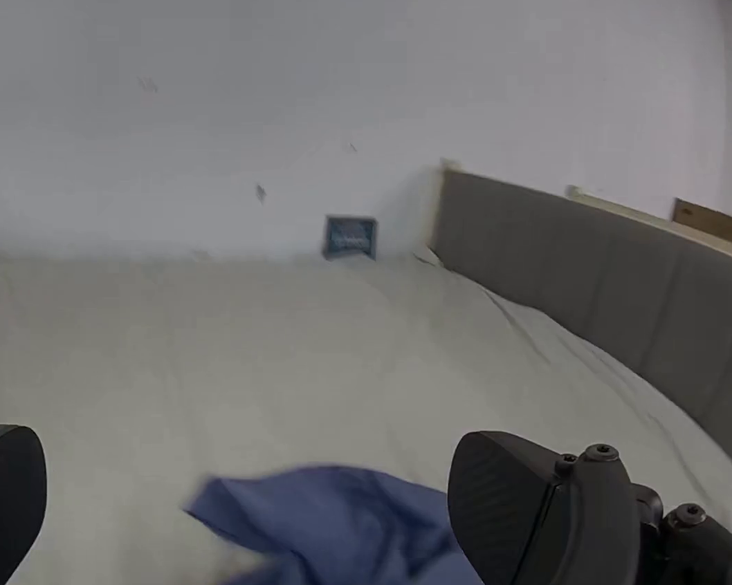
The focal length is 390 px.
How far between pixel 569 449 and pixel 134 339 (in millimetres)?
698

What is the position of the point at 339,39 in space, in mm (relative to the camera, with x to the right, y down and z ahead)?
(-40, -748, 1017)

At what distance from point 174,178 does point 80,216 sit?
0.298m

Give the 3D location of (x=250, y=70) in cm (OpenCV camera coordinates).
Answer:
(-29.3, -61.7, 94.0)

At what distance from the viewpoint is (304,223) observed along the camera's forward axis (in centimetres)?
119.6

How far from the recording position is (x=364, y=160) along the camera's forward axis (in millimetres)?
1207

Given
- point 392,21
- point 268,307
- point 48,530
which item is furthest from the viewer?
point 392,21

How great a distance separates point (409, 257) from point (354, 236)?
0.198 m

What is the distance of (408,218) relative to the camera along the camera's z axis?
1360mm

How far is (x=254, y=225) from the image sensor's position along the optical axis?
1.123m

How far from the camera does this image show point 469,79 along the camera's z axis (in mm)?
1271

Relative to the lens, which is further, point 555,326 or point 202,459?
point 555,326

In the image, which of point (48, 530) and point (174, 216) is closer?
point (48, 530)

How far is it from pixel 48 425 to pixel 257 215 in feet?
2.860

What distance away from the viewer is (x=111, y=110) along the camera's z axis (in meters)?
0.807

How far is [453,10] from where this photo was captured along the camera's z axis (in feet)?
3.754

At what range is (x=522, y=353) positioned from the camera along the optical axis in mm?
756

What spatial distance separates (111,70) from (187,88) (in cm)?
21.9

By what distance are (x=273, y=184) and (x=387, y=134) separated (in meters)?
0.409

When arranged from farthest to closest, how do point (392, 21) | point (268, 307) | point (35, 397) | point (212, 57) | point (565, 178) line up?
1. point (565, 178)
2. point (392, 21)
3. point (212, 57)
4. point (268, 307)
5. point (35, 397)

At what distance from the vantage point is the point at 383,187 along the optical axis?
1274 millimetres

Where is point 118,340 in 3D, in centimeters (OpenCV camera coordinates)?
(-39.1, 8.9, 54.7)

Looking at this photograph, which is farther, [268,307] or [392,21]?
[392,21]
